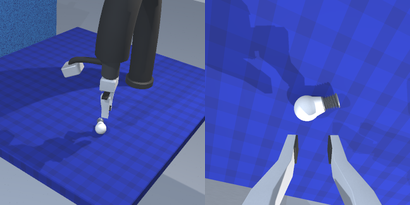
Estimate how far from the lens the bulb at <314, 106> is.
0.15 meters

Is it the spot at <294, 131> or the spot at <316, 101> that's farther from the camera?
the spot at <294, 131>

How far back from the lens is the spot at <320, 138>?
0.19 meters

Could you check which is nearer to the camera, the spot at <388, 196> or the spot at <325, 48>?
the spot at <325, 48>

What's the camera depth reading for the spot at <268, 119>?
0.18 meters

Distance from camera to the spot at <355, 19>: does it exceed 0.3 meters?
no

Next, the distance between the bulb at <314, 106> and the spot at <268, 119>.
0.07 meters

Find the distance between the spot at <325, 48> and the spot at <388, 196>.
0.27 meters

